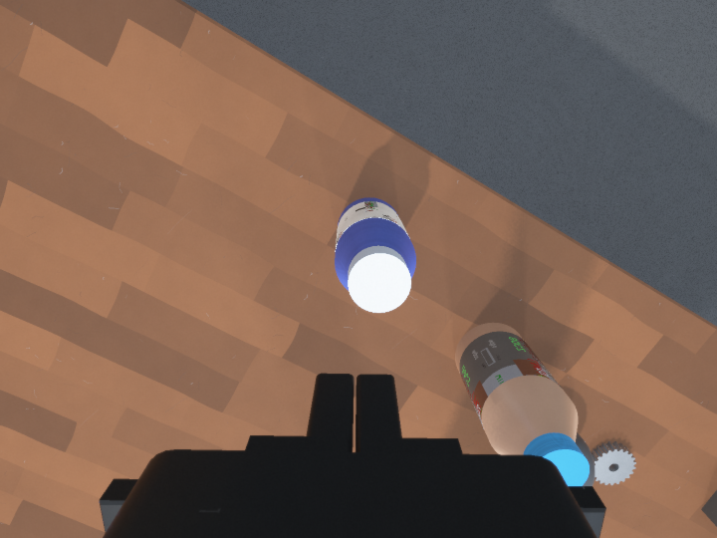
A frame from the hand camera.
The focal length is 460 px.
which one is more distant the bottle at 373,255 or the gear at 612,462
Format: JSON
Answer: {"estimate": "gear"}
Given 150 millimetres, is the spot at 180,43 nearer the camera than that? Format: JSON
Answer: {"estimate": false}
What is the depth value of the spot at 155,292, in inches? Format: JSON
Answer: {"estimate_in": 13.2}
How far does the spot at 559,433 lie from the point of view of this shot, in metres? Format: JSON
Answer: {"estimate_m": 0.245}
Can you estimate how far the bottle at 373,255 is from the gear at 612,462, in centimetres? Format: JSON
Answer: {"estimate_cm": 30.9}
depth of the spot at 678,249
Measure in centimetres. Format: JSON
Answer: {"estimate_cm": 101.5}
